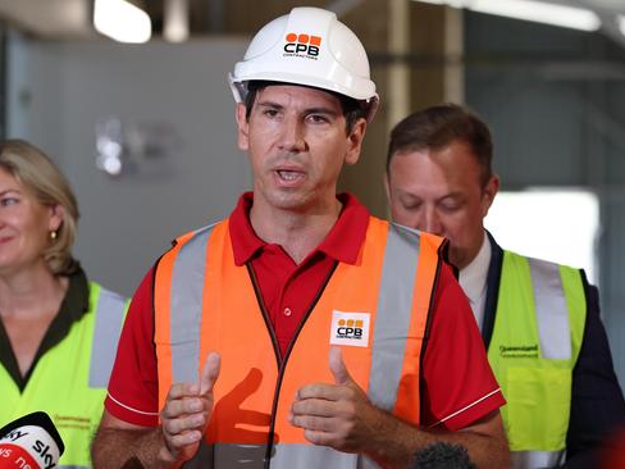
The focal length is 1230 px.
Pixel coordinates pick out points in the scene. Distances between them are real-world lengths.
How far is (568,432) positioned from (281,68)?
50.6 inches

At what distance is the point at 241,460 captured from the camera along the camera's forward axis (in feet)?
8.29

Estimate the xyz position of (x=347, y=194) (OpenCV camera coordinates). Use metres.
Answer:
(0.08, -0.09, 2.76)

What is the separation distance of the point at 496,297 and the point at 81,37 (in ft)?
13.3

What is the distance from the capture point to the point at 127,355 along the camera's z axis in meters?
2.62

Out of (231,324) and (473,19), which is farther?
(473,19)

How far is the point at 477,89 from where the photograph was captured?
47.8 ft

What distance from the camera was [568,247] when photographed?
14132mm

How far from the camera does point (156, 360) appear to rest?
2.60m

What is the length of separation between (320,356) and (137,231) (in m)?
4.17

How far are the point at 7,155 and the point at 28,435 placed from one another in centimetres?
180

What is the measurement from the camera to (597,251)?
1410cm

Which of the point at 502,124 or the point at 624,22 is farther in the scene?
the point at 502,124

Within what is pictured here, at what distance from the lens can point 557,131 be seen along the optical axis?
49.4 ft

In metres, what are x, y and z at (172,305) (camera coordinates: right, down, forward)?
(-0.30, 0.15, 2.59)

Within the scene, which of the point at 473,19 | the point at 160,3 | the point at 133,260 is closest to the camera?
the point at 133,260

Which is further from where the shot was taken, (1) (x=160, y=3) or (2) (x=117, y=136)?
(1) (x=160, y=3)

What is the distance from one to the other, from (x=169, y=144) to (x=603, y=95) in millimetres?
9267

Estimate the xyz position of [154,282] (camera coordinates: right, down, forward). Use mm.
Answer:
(-338, 103, 2631)

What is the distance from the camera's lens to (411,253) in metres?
2.63

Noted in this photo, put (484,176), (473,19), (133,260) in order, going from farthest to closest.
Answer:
1. (473,19)
2. (133,260)
3. (484,176)

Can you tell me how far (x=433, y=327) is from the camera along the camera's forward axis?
253 centimetres

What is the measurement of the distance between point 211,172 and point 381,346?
4178 mm
